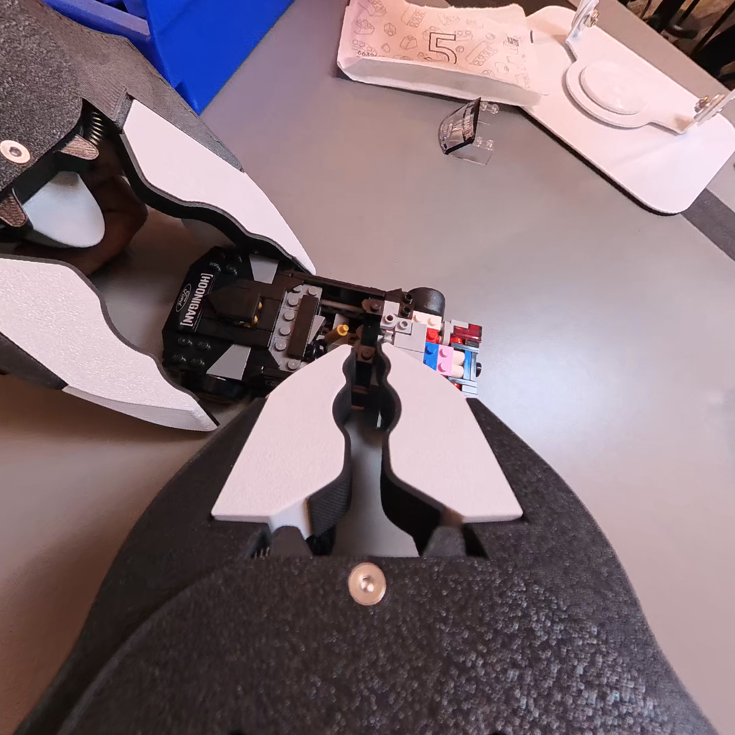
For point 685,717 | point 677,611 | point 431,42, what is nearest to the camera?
point 685,717

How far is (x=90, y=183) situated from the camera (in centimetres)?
13.2

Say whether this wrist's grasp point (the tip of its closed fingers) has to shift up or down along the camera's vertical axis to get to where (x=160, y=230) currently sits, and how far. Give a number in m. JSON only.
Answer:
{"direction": "up", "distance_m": 0.074}

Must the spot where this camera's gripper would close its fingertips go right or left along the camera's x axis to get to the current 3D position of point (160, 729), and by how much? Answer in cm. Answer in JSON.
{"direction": "left", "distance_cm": 2.4}

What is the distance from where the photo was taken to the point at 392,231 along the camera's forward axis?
206 mm

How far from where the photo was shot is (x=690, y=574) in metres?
0.161

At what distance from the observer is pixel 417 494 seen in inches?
2.65

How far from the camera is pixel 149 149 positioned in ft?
0.370

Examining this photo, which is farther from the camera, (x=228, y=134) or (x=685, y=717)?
(x=228, y=134)

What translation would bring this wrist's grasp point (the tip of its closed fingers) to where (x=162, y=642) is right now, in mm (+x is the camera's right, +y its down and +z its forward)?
(-29, 47, -101)

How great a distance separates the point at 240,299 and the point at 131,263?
0.296 ft

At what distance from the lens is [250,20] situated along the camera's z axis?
8.78 inches

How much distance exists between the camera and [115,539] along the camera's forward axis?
0.135m

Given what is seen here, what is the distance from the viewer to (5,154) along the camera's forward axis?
0.089m

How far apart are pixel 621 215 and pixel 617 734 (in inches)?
12.07

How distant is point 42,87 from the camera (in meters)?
0.092

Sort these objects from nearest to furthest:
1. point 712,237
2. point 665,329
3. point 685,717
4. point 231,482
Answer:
point 685,717 → point 231,482 → point 665,329 → point 712,237

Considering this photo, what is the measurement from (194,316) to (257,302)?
0.029m

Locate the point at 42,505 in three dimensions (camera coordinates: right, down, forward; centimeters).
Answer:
(-14.2, 6.1, 13.5)

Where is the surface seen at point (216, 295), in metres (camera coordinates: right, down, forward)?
(-0.067, -0.032, 0.137)

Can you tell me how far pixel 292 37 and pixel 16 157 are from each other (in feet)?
0.875

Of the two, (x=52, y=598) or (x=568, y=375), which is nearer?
(x=52, y=598)

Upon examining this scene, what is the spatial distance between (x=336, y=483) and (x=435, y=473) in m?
0.023

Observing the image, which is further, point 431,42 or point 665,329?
point 431,42

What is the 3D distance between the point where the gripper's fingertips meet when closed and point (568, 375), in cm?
13.2

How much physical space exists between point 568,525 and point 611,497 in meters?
0.147

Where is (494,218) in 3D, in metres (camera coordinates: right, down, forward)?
(0.091, -0.107, 0.221)
